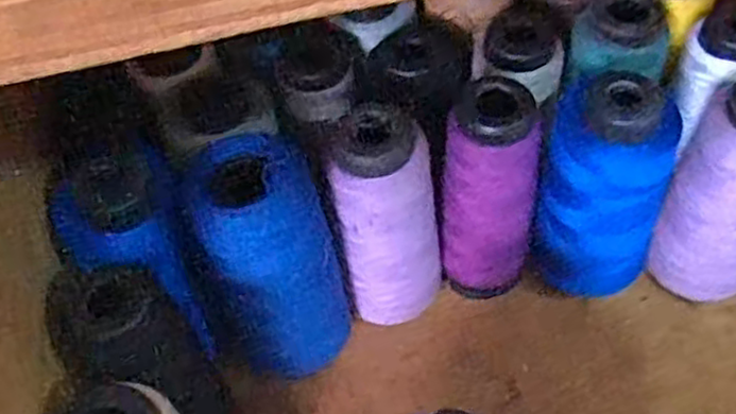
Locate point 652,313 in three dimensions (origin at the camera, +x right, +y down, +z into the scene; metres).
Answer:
(0.138, 0.052, 0.370)

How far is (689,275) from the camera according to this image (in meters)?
0.357

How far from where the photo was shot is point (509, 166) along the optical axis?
0.314 m

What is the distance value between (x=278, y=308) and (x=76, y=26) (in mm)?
247

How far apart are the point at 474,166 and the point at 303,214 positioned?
0.266ft

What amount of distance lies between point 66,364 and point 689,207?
0.260 m

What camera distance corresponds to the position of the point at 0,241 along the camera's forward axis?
248 millimetres

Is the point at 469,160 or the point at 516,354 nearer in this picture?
the point at 469,160

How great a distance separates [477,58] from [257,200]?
115 millimetres

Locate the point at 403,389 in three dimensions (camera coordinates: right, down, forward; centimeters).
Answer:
(1.7, 8.5, 35.7)

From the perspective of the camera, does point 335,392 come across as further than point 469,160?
Yes

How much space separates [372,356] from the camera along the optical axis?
365 millimetres

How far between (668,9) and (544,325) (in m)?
0.158

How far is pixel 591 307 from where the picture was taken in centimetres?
37.3

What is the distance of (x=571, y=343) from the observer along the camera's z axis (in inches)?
14.41

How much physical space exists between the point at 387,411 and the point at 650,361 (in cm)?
12.5

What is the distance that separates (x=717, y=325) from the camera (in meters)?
0.367

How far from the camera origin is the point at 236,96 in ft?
1.084

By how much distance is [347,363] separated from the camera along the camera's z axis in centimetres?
36.5

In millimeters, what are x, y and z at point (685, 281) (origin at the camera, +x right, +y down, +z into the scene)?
(151, 36, 362)
